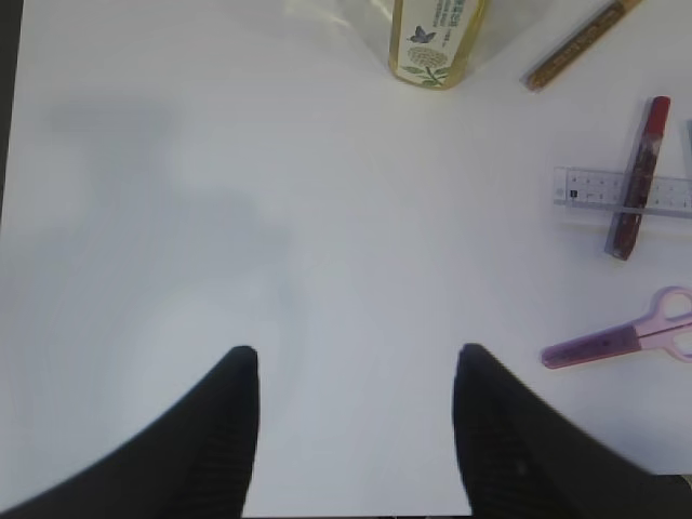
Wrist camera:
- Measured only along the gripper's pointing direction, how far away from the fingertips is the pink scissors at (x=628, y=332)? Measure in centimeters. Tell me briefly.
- Close to 23.8 cm.
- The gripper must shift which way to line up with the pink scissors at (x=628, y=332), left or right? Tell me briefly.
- Pretty sure it's right.
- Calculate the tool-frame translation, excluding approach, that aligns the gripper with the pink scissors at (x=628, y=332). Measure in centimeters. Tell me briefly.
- It's 19.9 cm to the right and 12.7 cm down.
